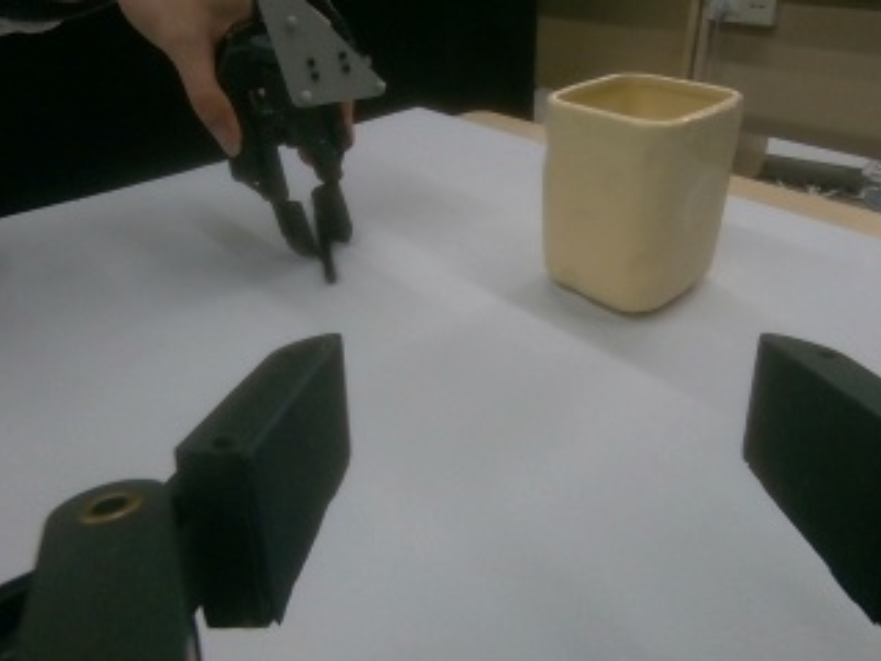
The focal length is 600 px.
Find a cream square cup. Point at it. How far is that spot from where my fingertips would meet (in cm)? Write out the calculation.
Where the fingertips would meet: pixel (539, 365), depth ~ 11.2 cm
Cream square cup: pixel (640, 130), depth ~ 27.5 cm
Ahead = object depth - fingertip depth = 27.5 - 11.2 = 16.3 cm
Right of the fingertips ~ 5.9 cm
Down from the fingertips ~ -9.8 cm
Distance = sqrt(ahead**2 + right**2 + down**2) = sqrt(16.3**2 + 5.9**2 + (-9.8)**2) = 19.9 cm
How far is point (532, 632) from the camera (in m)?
0.19
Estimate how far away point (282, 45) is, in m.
0.32
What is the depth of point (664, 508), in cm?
23.1
